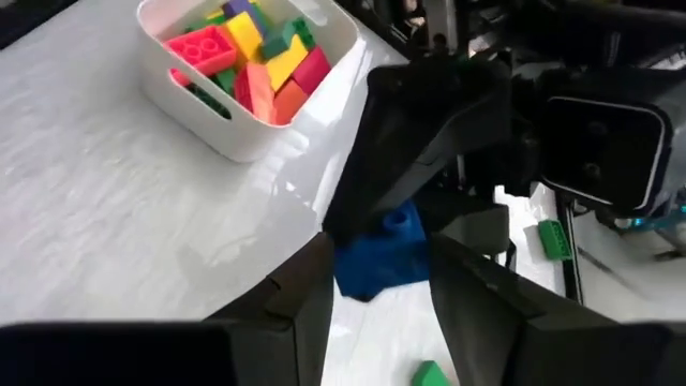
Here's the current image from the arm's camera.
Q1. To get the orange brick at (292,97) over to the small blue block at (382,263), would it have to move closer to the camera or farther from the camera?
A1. closer

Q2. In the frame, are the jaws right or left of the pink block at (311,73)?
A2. right

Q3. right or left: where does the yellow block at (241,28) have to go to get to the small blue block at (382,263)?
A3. right

